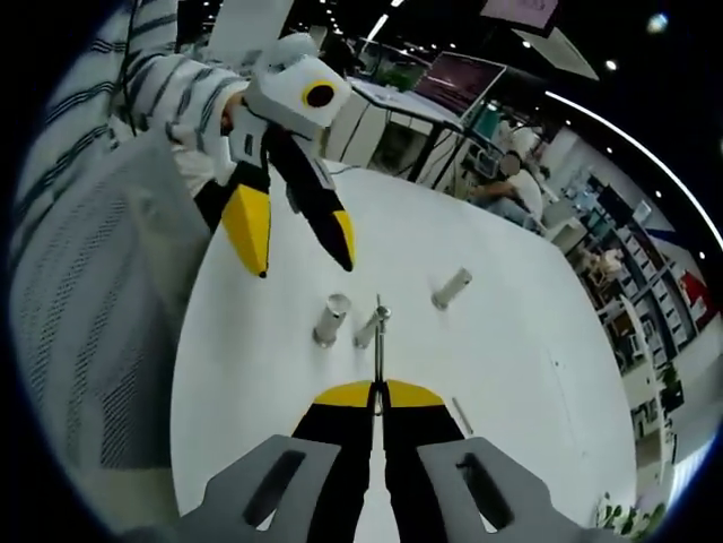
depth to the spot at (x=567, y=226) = 266.4 centimeters.
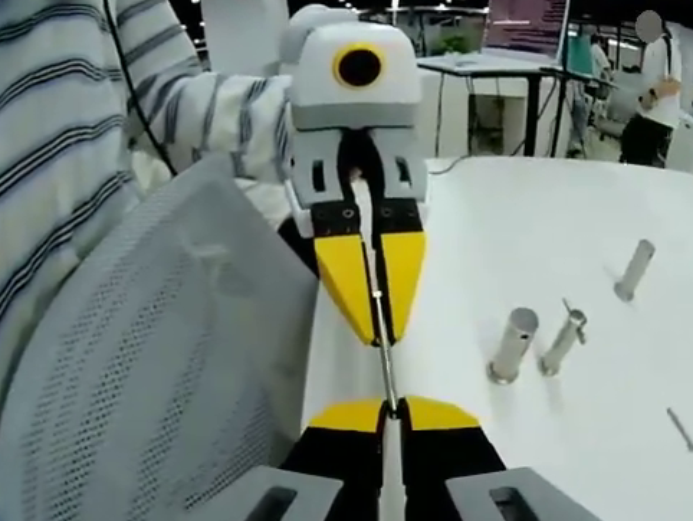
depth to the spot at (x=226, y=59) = 327.1 centimeters.
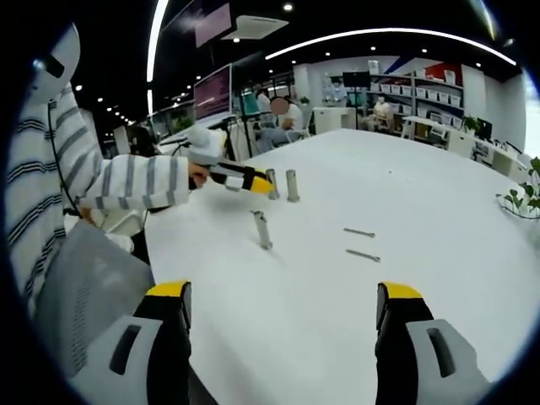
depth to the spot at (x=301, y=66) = 450.9 centimeters.
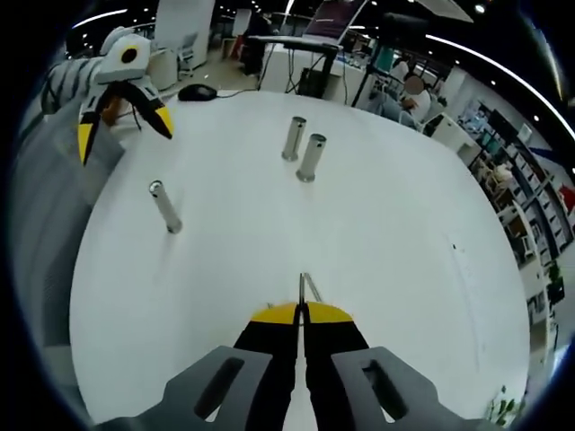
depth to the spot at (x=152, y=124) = 16.9 centimeters.
